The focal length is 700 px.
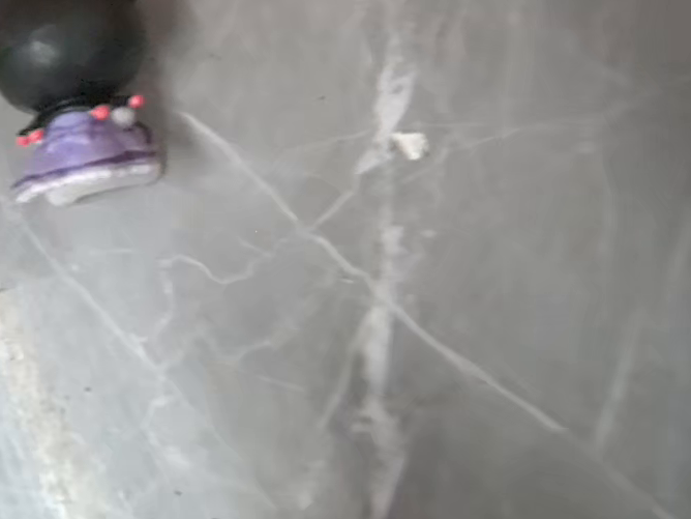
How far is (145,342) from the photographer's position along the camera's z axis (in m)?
0.16

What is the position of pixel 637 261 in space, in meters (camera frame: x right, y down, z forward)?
(0.060, -0.001, 0.171)

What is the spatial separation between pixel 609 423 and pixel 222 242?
90 millimetres

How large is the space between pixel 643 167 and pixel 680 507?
0.217 ft

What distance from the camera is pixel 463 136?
170 mm

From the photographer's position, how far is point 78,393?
162 millimetres

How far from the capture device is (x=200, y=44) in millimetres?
167

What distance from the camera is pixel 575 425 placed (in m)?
0.17

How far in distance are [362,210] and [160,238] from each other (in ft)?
0.16

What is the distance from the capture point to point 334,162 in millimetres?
168

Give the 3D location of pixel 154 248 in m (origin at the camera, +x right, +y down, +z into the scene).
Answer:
(-0.047, -0.003, 0.165)

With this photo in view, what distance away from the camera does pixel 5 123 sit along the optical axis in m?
0.16

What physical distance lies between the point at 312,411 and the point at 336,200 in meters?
0.04

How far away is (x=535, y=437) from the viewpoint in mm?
169

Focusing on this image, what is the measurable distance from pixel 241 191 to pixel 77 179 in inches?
1.66

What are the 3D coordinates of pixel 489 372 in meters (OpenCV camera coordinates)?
(0.029, 0.022, 0.168)

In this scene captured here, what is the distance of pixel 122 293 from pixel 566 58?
0.12 meters

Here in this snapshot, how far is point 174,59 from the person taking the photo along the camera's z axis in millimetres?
167
